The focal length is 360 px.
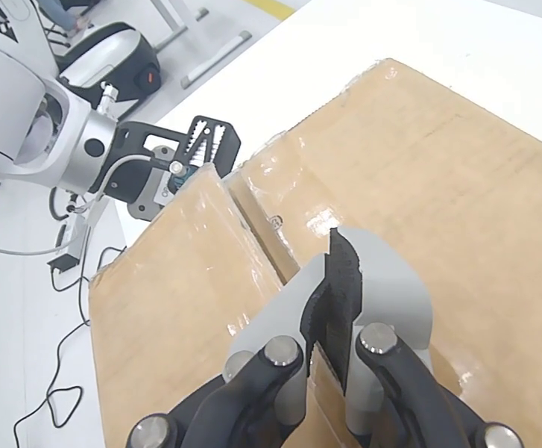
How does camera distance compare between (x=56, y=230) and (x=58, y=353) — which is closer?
(x=58, y=353)

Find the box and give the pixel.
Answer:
(541, 264)

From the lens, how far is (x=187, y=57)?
2.228 m

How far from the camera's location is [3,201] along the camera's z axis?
2.381m

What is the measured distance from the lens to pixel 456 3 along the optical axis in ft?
1.530

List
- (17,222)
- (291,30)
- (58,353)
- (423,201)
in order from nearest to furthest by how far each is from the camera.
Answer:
1. (423,201)
2. (291,30)
3. (58,353)
4. (17,222)

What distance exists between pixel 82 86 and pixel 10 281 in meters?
1.020

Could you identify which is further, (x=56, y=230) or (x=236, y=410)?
(x=56, y=230)

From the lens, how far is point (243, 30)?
81.56 inches

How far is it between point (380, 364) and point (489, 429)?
0.026 m

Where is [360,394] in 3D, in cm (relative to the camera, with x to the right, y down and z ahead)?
(2.1, 4.2, 8.3)

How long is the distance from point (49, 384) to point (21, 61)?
1444 mm

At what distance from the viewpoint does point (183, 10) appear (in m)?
1.894

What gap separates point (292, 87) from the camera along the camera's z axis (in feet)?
1.802

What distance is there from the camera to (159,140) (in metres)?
0.341

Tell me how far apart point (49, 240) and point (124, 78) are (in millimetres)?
918

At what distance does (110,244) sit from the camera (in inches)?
64.64

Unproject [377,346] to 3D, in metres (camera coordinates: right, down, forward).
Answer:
(0.024, 0.029, 0.080)
